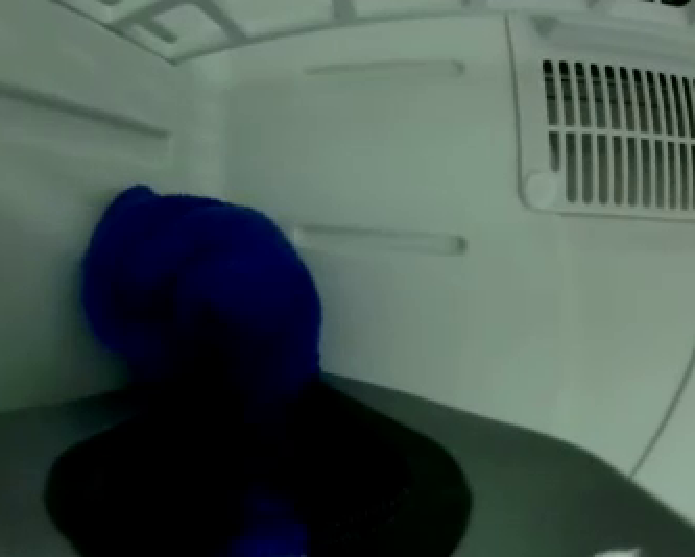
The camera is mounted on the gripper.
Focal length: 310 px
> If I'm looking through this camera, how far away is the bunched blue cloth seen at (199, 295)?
0.082 m
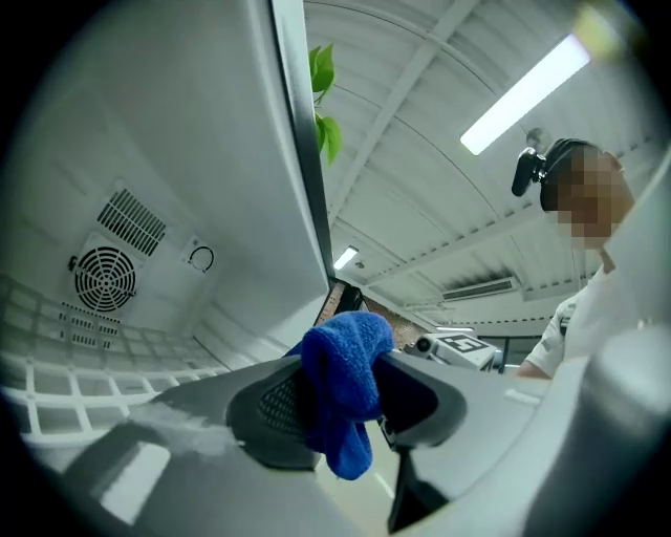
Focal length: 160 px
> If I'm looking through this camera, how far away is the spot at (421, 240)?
2.311 m
